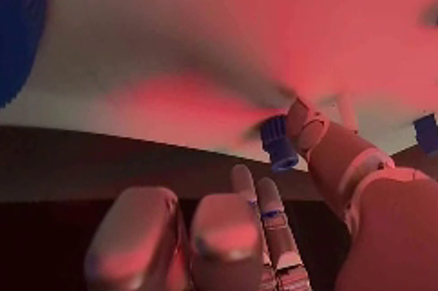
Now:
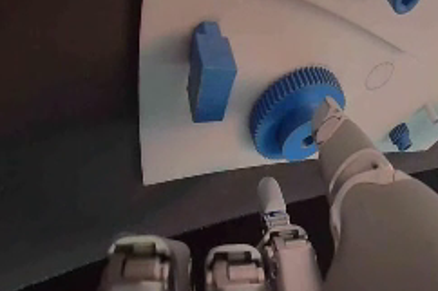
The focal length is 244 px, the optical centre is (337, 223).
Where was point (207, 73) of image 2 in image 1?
moved
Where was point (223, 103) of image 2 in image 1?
moved
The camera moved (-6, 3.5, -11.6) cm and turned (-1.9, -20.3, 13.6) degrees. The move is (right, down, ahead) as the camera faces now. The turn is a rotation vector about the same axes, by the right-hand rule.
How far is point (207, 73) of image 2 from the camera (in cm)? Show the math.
Same point in image 1: it moved, so can't triangulate
Estimated depth ≈ 6.5 cm
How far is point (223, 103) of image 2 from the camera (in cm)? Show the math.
Same point in image 1: it moved, so can't triangulate
Estimated depth ≈ 7.8 cm
